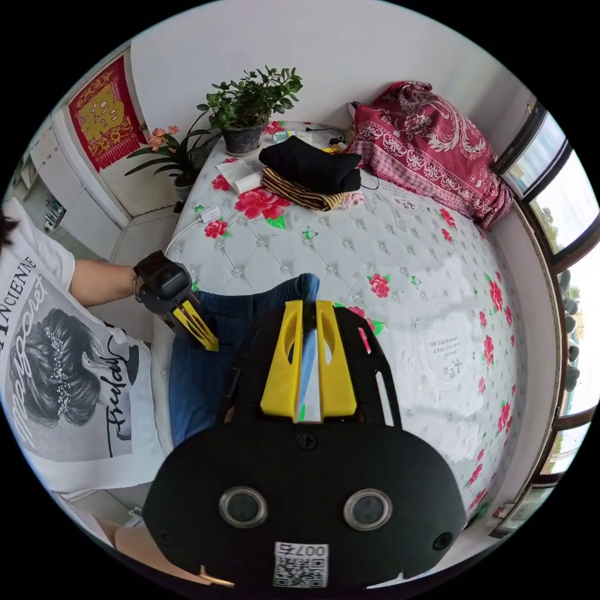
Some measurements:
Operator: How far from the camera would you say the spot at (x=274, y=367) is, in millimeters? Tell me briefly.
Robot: Seen from the camera, the spot at (x=274, y=367) lies at a depth of 74 millimeters.
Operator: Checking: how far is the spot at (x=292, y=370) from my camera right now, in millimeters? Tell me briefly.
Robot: From the lens, the spot at (x=292, y=370) is about 72 millimeters away.
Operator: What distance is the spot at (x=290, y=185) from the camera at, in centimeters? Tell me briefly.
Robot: In this image, the depth of the spot at (x=290, y=185) is roughly 42.2 centimeters.
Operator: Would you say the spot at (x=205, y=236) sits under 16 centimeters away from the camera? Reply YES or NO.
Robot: NO
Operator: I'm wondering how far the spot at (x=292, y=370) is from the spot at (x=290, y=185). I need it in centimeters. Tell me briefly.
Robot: As the crow flies, the spot at (x=290, y=185) to the spot at (x=292, y=370) is 50.4 centimeters.
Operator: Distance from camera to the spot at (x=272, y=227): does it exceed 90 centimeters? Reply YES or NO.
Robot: NO
